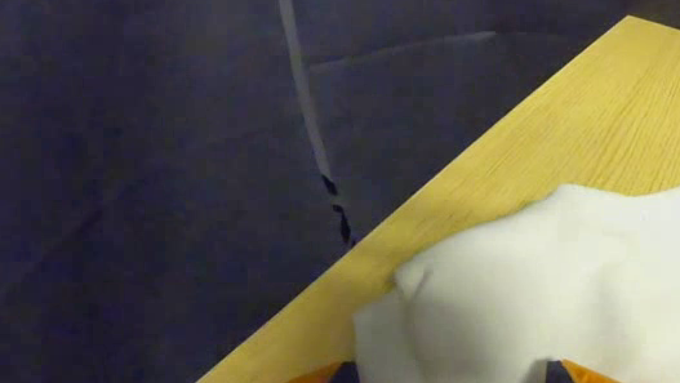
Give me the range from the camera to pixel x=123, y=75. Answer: 0.412 metres
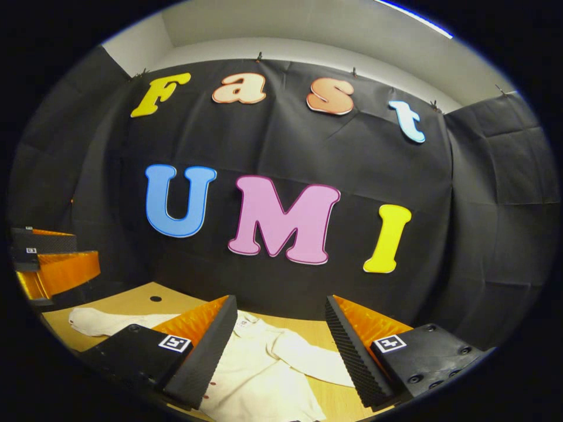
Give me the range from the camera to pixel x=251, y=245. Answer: 0.673 metres
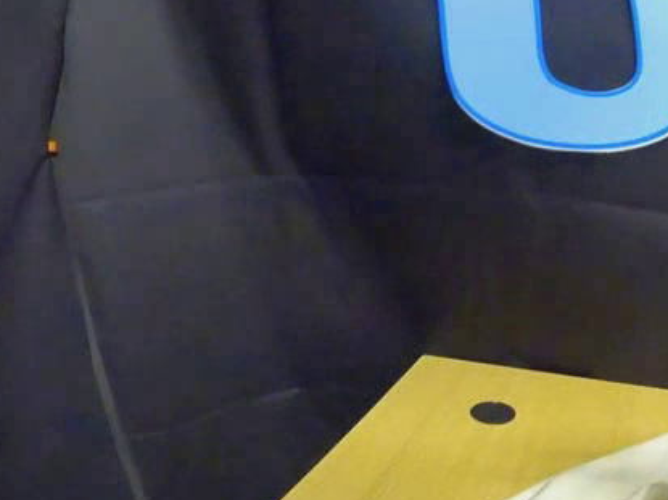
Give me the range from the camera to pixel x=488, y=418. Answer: 0.553 metres
